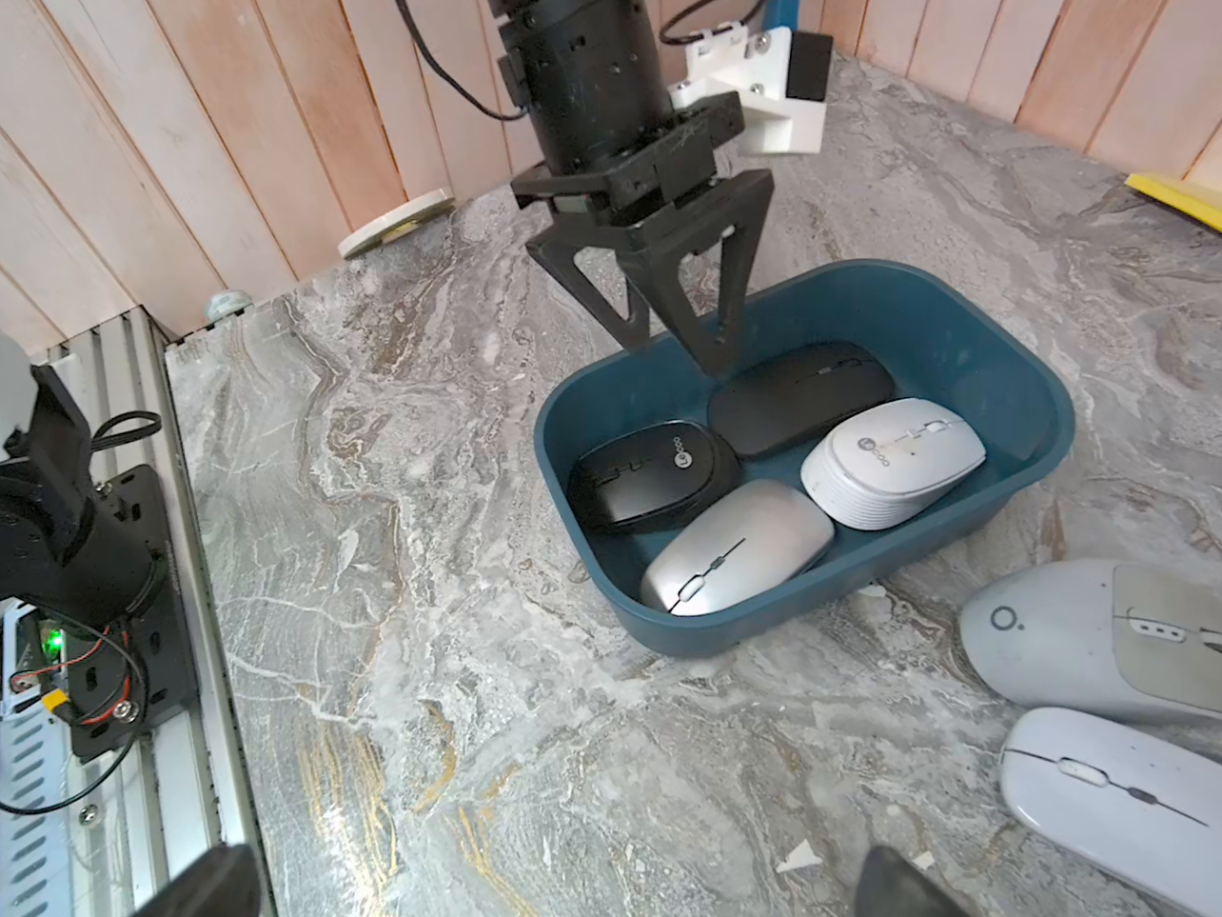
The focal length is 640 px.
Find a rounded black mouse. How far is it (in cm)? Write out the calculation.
Location: (653, 477)
Edge pixels: (572, 506), (735, 452)
Span in pixels = √((735 - 572)² + (506 - 452)²) = 172 px
Physical span ≈ 9.8 cm
Depth = focal length · physical span / span in pixels = 640 · 9.8 / 172 = 36.5 cm
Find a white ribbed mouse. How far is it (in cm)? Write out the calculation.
Location: (896, 457)
Edge pixels: (819, 507), (960, 415)
Span in pixels = √((960 - 819)² + (507 - 415)²) = 168 px
Physical span ≈ 9.0 cm
Depth = focal length · physical span / span in pixels = 640 · 9.0 / 168 = 34.3 cm
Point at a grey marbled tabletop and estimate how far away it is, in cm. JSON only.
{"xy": [470, 793], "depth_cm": 31.8}
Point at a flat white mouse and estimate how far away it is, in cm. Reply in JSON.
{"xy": [1181, 833], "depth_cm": 24.2}
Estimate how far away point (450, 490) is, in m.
0.425
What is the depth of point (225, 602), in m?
0.409
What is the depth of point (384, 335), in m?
0.527
